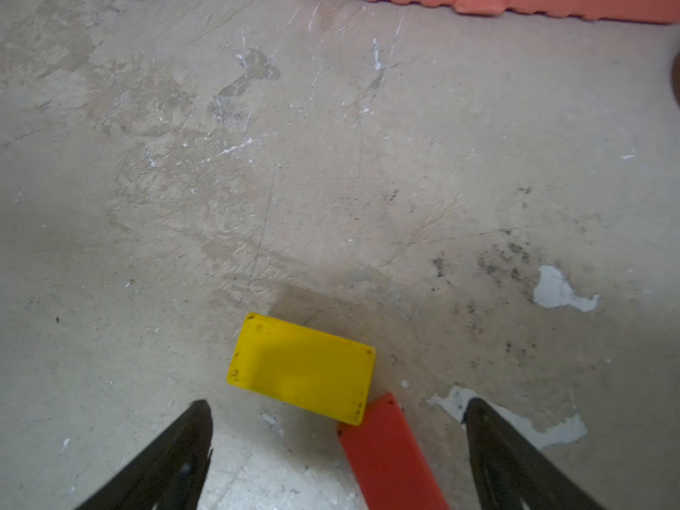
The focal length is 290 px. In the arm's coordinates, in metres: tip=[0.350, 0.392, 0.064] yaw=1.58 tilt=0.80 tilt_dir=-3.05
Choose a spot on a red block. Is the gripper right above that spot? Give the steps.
Red block: pixel (389, 455)
Going straight down, the gripper lands at: (338, 407)
Error right in the picture ≈ 0.020 m
Error up in the picture ≈ -0.019 m
Picture right, in the arm's axes = (cos(yaw), sin(yaw)) = (cos(1.58), sin(1.58)) = (-0.009, 1.000)
Picture up, in the arm's axes = (-sin(yaw), cos(yaw)) = (-1.000, -0.009)
Move = error right × picture right + error up × picture up = 0.020 × (-0.009, 1.000) + (-0.019) × (-1.000, -0.009) = (0.019, 0.020) m
New position = tip + move = (0.350, 0.392) + (0.019, 0.020) = (0.369, 0.412) m
Length of the move = √(0.019² + 0.020²) = 0.028 m
Lined up (within 0.02 m)? 0.028 ≥ 0.02, so no
